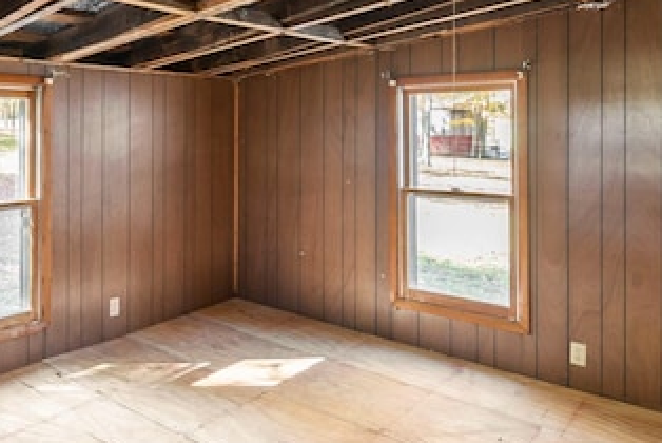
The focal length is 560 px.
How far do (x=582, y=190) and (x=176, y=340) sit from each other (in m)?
2.77

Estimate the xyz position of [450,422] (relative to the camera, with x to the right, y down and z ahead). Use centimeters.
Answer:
(56, 101, 315)

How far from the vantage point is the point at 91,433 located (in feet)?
8.96

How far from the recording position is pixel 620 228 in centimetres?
345

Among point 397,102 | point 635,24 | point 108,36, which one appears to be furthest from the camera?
point 397,102

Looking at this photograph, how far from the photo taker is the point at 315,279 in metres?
4.57

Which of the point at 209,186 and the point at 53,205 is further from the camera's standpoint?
the point at 209,186

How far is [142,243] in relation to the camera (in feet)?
13.5

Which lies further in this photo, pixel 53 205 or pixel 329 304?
pixel 329 304

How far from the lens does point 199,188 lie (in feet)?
14.9

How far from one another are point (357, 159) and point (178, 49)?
1.55 m

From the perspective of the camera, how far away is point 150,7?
228 cm

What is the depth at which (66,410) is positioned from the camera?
2918mm

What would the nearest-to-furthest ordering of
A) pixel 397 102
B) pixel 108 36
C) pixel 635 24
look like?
pixel 108 36
pixel 635 24
pixel 397 102

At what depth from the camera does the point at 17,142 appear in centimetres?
326

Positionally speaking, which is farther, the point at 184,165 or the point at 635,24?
the point at 184,165

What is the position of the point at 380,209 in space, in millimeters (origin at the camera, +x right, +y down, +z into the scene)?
(310, -102, 4156)

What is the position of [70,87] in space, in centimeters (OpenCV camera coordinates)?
(-175, -89, 342)

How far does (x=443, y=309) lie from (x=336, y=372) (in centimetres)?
86

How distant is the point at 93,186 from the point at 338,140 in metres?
1.84

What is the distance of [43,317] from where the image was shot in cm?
345

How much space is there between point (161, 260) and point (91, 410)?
152cm

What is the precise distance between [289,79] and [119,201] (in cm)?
168
